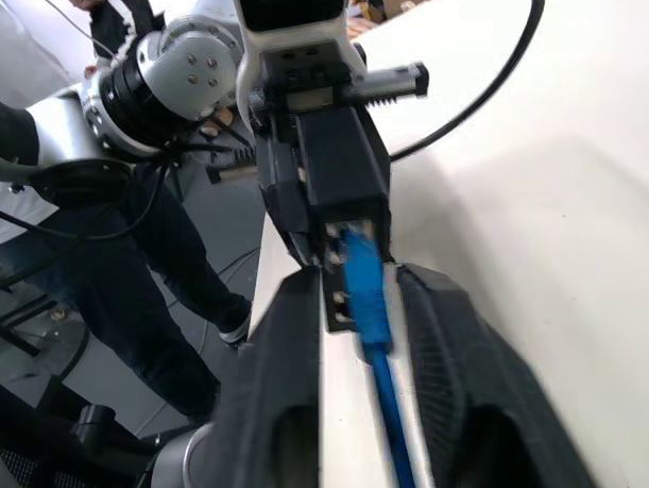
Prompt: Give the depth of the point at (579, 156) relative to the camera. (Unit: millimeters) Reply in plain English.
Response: Along the camera's viewing axis, the point at (579, 156) is 255 millimeters out.

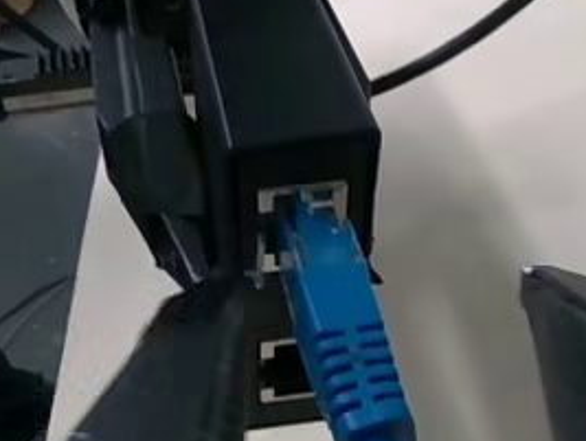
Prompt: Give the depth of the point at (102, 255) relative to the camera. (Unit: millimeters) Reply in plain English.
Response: Along the camera's viewing axis, the point at (102, 255) is 323 millimeters out.

